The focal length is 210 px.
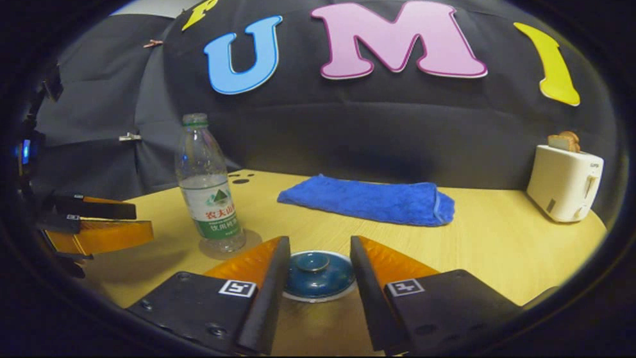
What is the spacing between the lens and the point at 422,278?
77 millimetres

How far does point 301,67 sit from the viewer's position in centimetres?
46.2

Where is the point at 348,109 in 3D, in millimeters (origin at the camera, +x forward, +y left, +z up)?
(471, -75, 193)

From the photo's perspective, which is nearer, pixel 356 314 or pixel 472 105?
pixel 356 314

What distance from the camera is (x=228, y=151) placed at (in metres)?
0.730

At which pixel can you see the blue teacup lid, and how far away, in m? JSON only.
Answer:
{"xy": [318, 274], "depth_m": 0.170}

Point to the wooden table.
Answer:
(504,244)

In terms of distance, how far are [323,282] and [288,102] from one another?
514 mm

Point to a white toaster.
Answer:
(563,182)

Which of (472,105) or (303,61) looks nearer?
(472,105)

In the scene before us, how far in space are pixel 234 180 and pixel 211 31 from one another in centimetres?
67.2

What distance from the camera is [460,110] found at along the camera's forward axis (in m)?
0.346

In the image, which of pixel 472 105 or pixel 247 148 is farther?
pixel 247 148

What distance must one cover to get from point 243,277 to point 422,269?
3.83 inches

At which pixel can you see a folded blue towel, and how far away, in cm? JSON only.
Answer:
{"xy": [370, 200], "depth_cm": 41.8}

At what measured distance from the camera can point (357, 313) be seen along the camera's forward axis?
15.6cm

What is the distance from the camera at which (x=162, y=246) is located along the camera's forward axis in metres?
0.261

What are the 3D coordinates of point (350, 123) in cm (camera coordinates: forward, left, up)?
(48.9, -8.1, 15.7)

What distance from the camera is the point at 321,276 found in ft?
0.554

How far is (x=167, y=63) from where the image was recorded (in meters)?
0.640

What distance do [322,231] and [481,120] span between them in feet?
1.419
